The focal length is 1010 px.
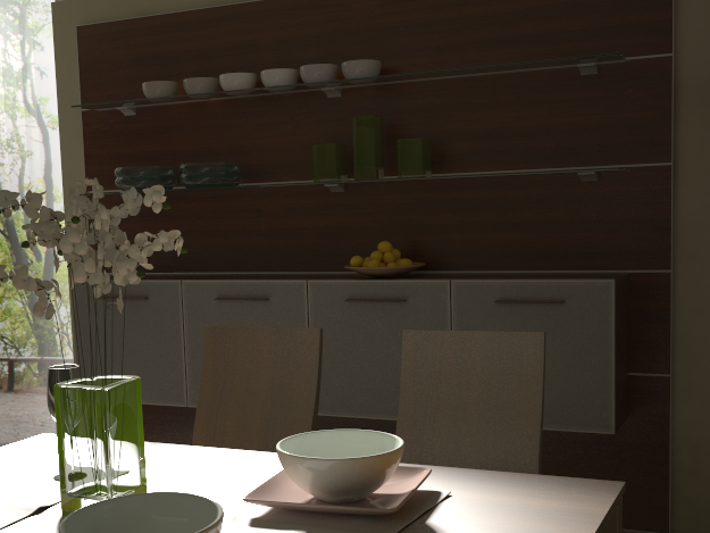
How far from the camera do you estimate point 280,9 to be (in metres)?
4.51

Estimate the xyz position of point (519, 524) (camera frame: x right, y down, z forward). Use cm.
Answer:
(28, 43, 168)

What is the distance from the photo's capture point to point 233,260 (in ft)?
15.4

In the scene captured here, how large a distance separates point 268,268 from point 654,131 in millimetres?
1761

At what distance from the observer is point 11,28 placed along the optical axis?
531 centimetres

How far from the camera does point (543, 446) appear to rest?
4165 millimetres

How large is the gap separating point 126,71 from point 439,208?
1705 millimetres

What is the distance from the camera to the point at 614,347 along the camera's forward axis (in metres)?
3.69

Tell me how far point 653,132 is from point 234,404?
82.8 inches

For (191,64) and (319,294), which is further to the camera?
(191,64)

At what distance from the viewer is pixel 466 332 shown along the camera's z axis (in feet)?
8.14

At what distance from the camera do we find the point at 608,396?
12.2 ft

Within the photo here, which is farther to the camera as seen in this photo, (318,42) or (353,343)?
(318,42)

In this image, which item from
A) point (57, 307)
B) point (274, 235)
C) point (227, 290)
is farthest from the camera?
point (57, 307)

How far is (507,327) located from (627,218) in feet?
2.13

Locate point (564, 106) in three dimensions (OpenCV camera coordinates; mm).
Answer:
(819, -626, 4051)

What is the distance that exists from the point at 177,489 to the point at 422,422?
29.1 inches

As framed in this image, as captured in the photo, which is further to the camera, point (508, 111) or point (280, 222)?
point (280, 222)

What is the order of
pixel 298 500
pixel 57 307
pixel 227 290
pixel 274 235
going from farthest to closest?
pixel 57 307
pixel 274 235
pixel 227 290
pixel 298 500

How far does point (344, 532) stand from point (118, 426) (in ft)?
1.41

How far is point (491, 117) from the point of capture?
4.17 meters

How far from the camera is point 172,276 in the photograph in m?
4.65

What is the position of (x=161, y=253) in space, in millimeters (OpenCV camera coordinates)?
(-933, -60, 4840)
